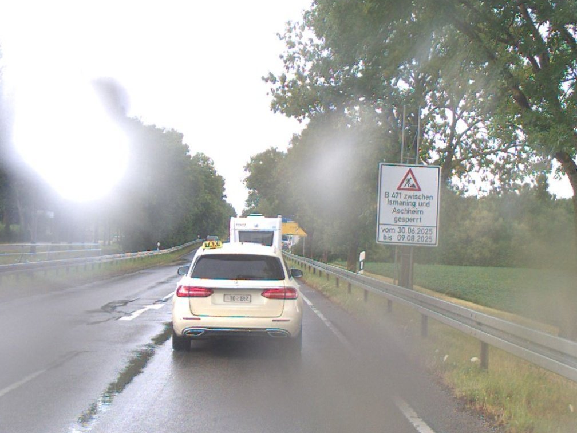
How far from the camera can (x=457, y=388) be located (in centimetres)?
964

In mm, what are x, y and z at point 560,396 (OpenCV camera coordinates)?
(2812, 1773, 9573)

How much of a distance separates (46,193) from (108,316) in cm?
4704

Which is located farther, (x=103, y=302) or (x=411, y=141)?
(x=411, y=141)

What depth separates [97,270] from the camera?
139 ft

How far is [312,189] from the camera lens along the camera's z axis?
5288 centimetres

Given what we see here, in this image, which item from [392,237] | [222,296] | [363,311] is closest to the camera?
[222,296]

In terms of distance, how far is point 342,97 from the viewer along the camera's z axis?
116 feet

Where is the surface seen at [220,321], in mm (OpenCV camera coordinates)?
(-887, 1307, 12035)

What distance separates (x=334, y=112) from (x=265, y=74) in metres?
4.35

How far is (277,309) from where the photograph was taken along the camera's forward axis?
12.2m

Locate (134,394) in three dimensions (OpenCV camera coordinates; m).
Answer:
(-1.55, 1.70, 9.23)

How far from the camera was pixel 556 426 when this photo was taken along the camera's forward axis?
737 centimetres

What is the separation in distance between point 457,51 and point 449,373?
1265 centimetres

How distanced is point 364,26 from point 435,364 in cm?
520

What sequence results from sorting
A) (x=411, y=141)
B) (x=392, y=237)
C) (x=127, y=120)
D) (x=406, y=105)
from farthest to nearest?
(x=127, y=120), (x=411, y=141), (x=406, y=105), (x=392, y=237)

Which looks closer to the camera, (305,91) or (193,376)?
(193,376)

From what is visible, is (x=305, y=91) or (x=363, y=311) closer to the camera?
(x=363, y=311)

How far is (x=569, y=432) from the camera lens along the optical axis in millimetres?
7072

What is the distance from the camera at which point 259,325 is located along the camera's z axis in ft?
39.5

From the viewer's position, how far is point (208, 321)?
12.0 metres

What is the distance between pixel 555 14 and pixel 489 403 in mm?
5699

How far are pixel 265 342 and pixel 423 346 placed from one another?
2394 millimetres
